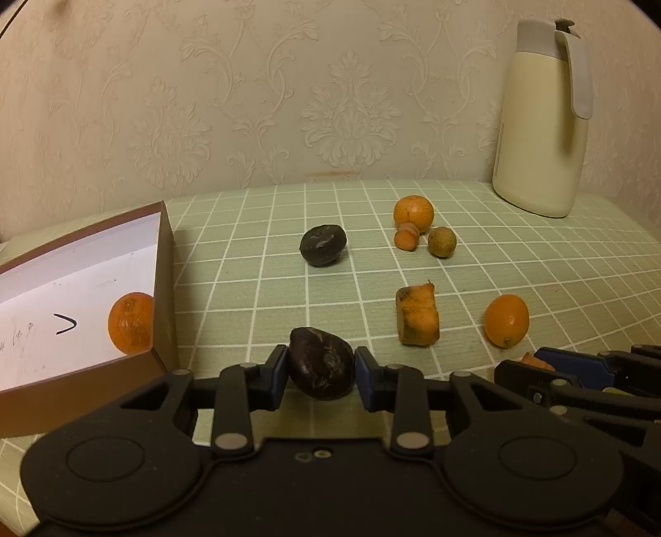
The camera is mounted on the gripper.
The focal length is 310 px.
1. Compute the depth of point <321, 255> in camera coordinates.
23.8 centimetres
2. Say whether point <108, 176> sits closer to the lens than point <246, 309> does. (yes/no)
no
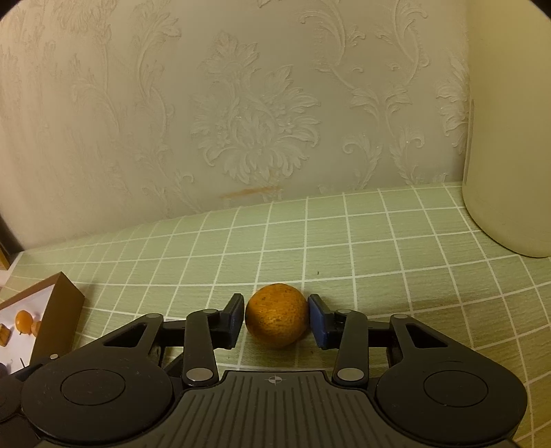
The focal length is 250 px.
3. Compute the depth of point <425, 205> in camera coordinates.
21.2 centimetres
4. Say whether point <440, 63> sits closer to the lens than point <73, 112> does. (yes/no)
yes
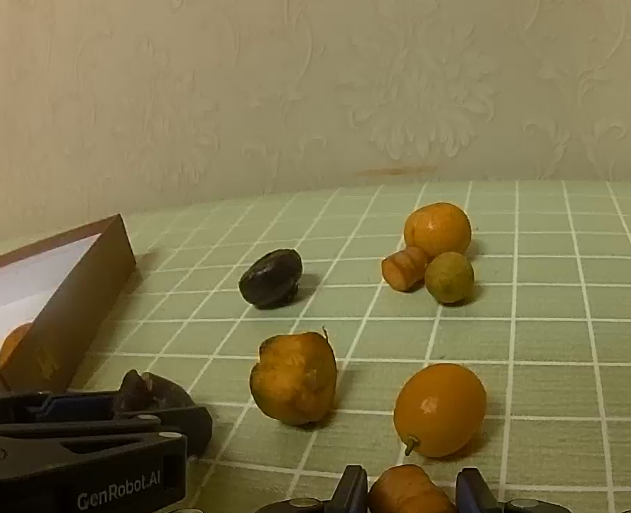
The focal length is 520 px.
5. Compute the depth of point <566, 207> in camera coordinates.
34.6 centimetres
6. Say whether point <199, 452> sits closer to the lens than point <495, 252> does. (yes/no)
yes
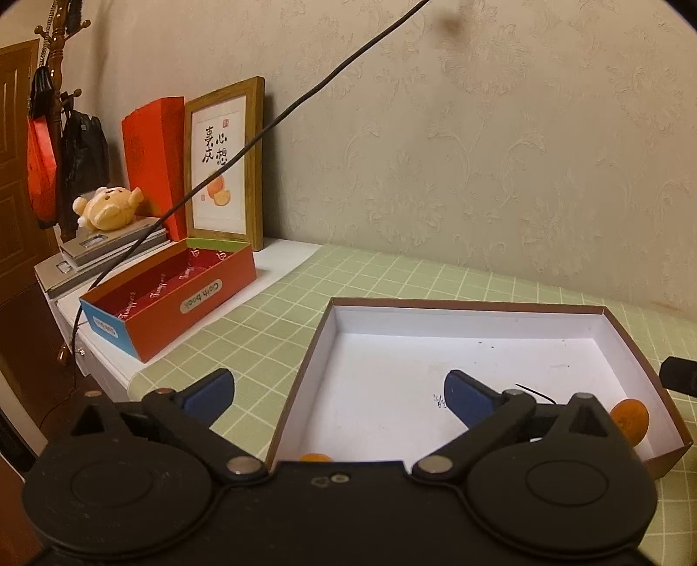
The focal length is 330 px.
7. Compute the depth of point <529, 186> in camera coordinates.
40.3 centimetres
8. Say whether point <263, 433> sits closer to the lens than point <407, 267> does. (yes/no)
yes
